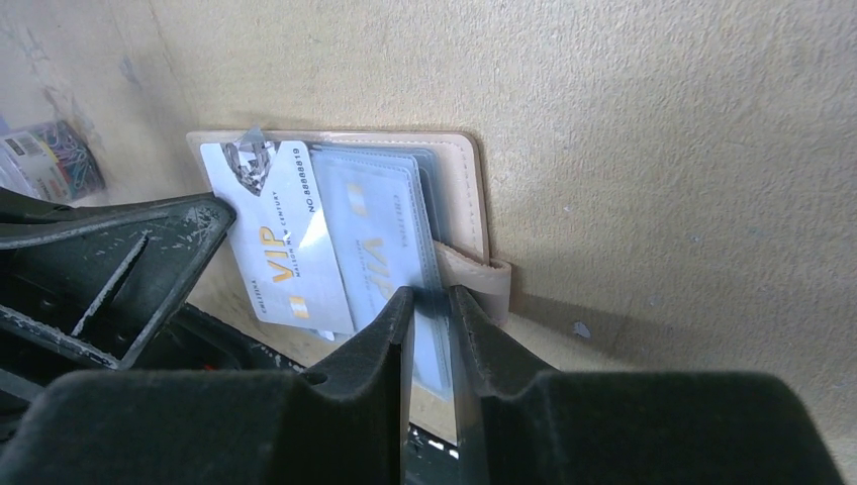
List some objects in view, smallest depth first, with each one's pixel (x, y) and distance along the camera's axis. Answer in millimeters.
beige leather wallet: [468, 263], 134 mm
white VIP card: [378, 221], 144 mm
white VIP card: [281, 244], 182 mm
clear plastic container: [49, 162], 301 mm

